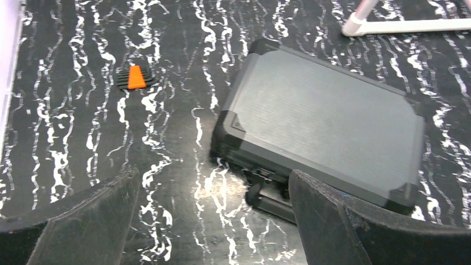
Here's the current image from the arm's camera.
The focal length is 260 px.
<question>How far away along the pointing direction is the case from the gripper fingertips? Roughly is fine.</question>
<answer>8 inches</answer>
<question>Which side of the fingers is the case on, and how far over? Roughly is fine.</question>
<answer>right 6 inches</answer>
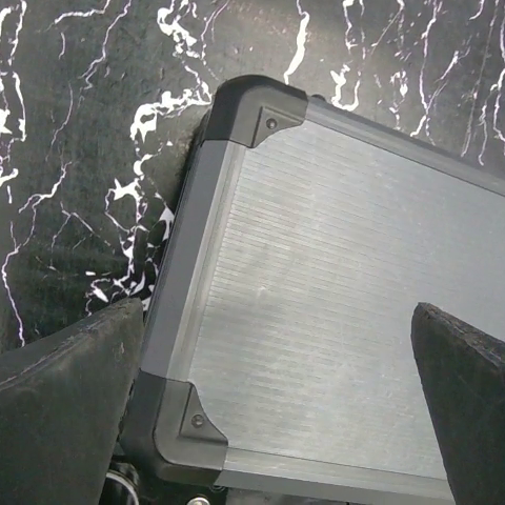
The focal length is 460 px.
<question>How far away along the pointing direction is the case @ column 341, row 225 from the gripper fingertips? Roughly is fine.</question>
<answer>4 inches</answer>
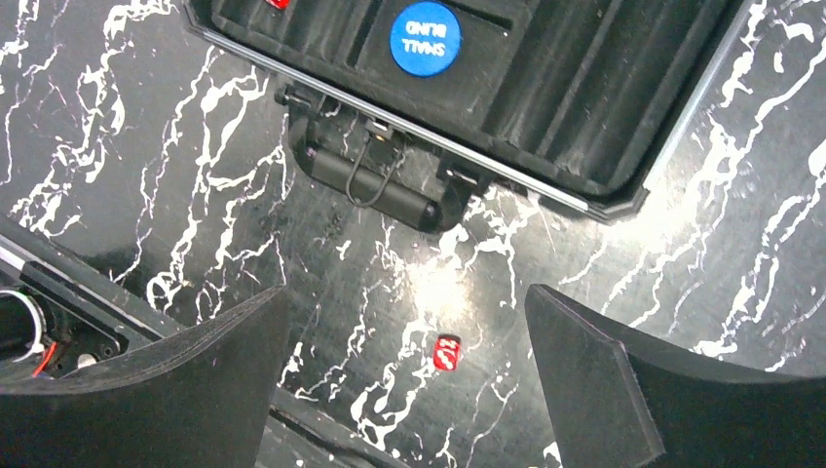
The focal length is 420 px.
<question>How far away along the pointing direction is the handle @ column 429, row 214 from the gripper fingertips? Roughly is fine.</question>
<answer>5 inches</answer>
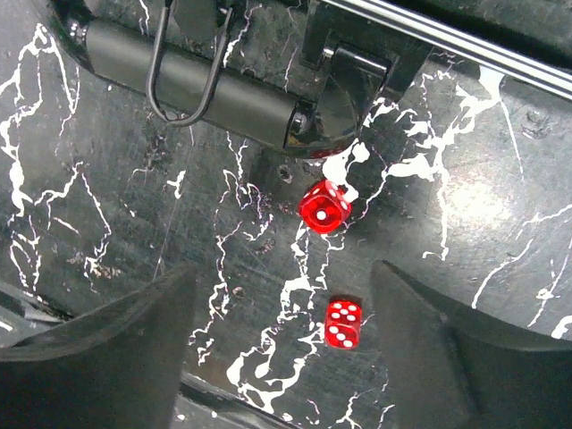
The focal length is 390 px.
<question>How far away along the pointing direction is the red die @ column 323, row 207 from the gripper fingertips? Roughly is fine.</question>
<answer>1 inch</answer>
